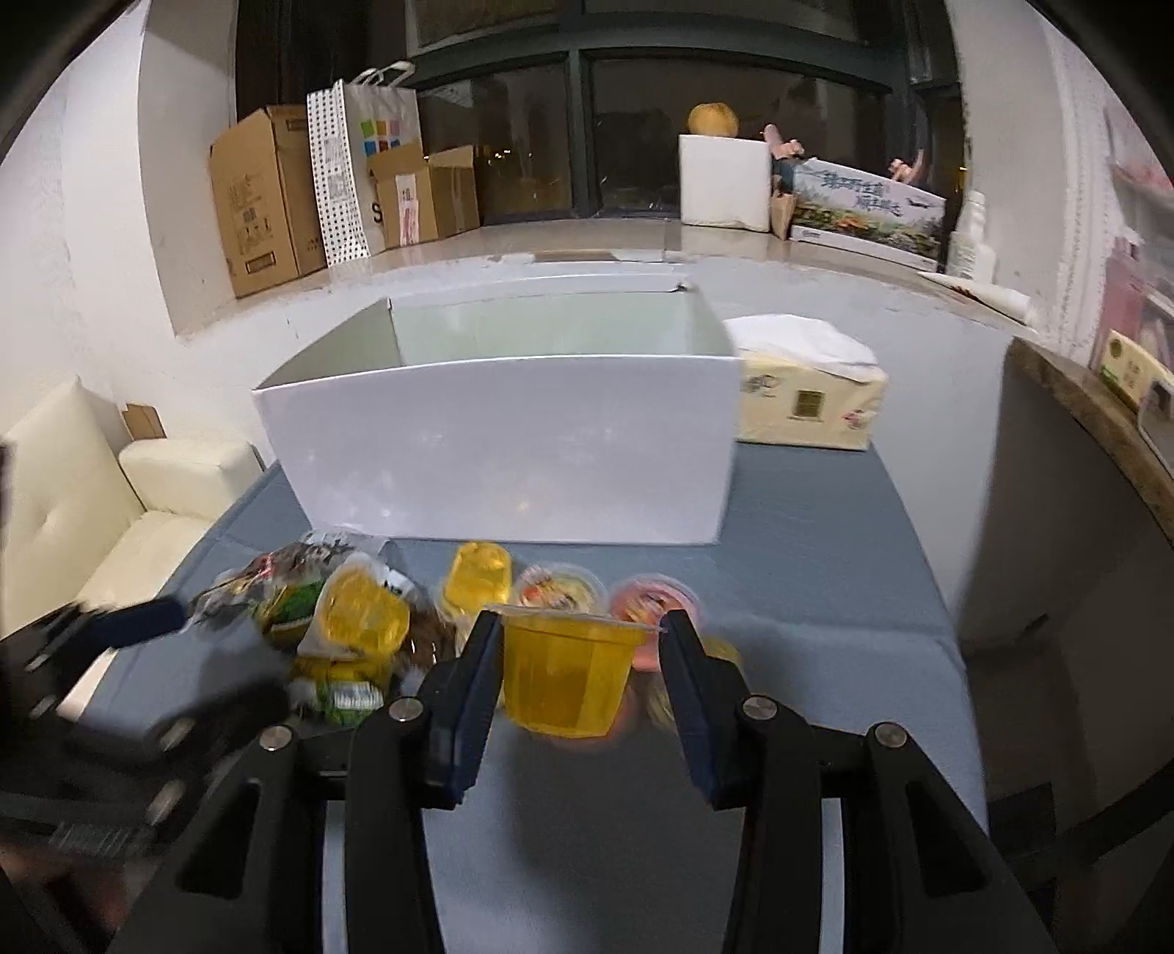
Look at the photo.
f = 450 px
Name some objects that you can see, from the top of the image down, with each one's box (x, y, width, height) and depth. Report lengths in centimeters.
- white cardboard box: [679, 135, 91, 98], 60.9 cm
- brown cardboard box: [368, 142, 112, 106], 66.7 cm
- white cardboard box: [254, 277, 486, 268], 21.6 cm
- pink jelly cup: [609, 574, 91, 98], 20.4 cm
- green snack packet: [269, 580, 56, 45], 20.5 cm
- green snack packet: [316, 682, 68, 45], 17.5 cm

